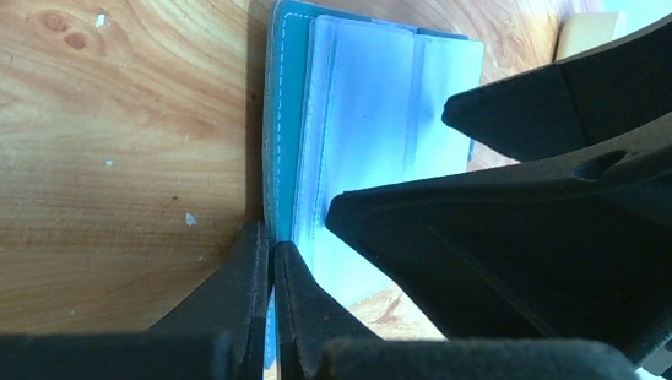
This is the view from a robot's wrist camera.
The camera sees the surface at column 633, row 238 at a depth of 4 inches.
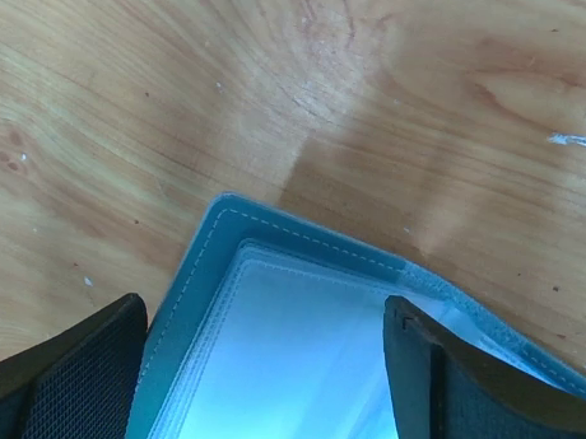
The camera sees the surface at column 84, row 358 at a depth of 4 inches.
